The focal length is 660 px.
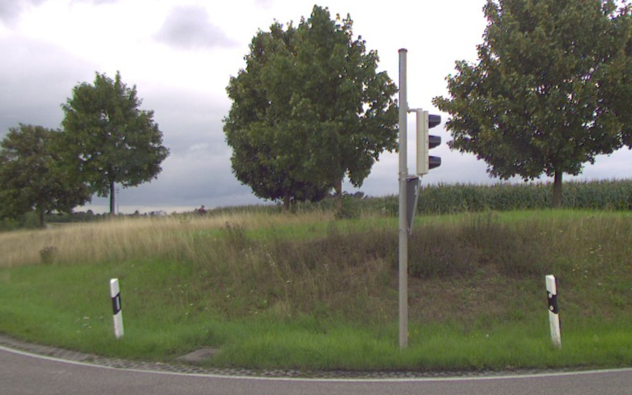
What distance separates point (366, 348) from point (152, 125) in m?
35.2

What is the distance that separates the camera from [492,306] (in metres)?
11.5

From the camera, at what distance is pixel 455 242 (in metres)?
13.1

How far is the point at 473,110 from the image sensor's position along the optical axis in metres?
24.5

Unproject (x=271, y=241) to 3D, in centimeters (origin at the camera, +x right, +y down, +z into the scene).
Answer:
(-92, 86, 1338)

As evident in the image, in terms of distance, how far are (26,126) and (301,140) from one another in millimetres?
44535

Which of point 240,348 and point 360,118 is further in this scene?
point 360,118

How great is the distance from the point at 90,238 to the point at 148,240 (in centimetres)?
565

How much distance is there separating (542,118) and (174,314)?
16.1m

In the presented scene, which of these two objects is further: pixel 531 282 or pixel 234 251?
pixel 234 251

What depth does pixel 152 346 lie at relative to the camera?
8.72 m

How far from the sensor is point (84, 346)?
895 centimetres

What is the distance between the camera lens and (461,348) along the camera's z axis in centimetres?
810

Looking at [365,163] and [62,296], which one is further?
[365,163]

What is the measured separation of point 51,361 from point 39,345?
137 centimetres

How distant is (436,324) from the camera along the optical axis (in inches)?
415

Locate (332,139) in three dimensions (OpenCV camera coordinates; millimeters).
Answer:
(435, -1473, 17787)

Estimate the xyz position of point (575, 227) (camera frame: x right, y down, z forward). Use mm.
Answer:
(5477, 623, 14052)

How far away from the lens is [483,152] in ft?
85.7

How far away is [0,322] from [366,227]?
7.28 m

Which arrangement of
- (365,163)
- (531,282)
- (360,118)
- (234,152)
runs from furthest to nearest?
(234,152) > (360,118) > (365,163) > (531,282)

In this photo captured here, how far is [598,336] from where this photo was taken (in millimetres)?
9048

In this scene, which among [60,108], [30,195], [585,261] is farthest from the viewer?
[30,195]
